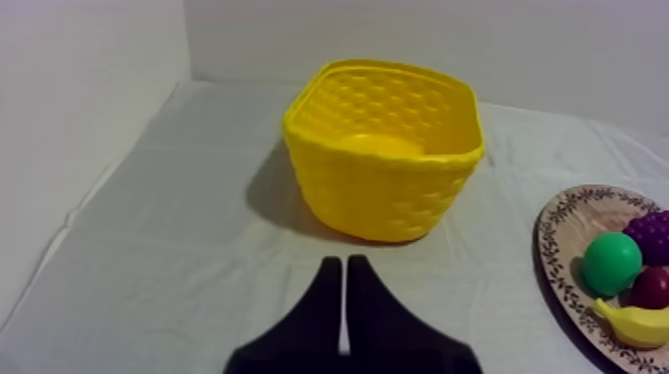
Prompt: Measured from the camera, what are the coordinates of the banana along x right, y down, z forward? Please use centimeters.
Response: (28.3, 12.6, 25.6)

